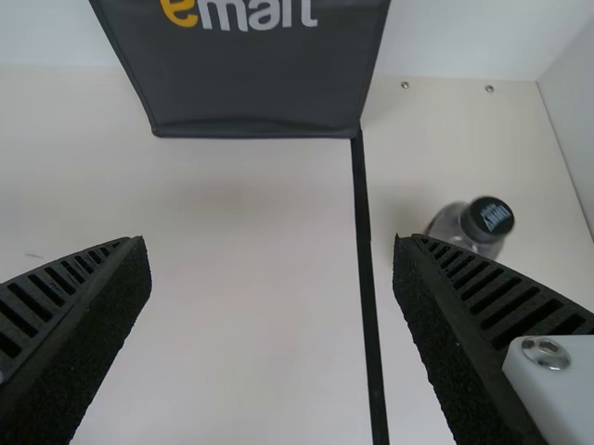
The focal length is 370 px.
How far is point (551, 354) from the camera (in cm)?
6.1
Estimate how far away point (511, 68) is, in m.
0.581
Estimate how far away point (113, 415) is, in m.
0.376
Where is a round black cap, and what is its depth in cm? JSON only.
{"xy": [487, 220], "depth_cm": 30.3}
